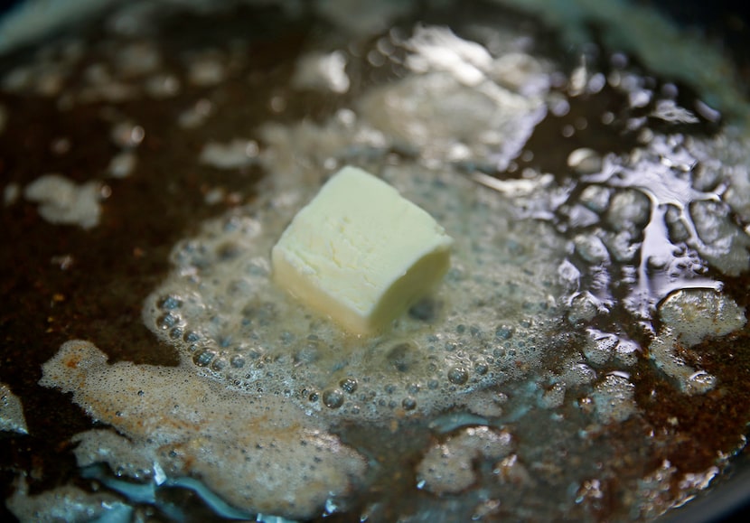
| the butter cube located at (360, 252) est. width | 0.029 meters. |
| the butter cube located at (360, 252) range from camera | 0.197 meters. |
